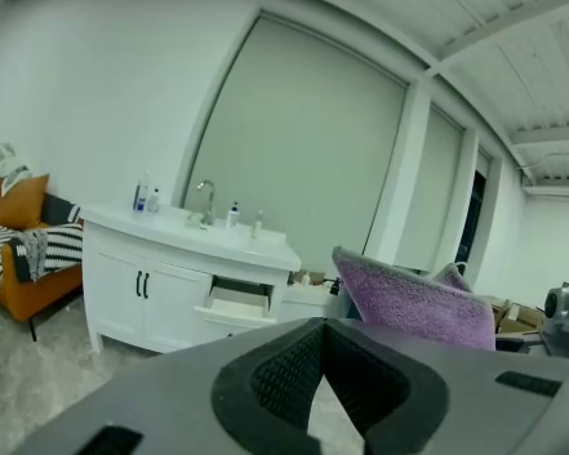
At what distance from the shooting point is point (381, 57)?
1.266 m

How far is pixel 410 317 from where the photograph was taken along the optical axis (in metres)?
0.105

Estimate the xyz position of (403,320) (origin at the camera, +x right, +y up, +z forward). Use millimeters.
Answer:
(77, -63, 107)

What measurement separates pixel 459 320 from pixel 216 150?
1504mm

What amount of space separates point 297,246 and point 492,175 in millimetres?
2937

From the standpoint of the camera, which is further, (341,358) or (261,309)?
(261,309)

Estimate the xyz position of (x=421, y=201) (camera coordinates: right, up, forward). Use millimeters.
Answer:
(1367, 263, 1652)

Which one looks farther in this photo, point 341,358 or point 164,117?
point 164,117

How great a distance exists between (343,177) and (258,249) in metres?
0.990

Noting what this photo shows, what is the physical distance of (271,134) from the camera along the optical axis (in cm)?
136.5

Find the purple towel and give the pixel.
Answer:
(417, 307)

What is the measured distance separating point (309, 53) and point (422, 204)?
1.772 m

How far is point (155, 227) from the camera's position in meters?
0.772

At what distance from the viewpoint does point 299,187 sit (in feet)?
4.811

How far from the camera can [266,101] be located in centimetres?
131.4

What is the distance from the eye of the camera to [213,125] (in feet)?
4.238

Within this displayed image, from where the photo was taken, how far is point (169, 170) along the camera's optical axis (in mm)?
1137

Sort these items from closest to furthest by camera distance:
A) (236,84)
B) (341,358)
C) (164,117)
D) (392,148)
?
(341,358), (164,117), (236,84), (392,148)
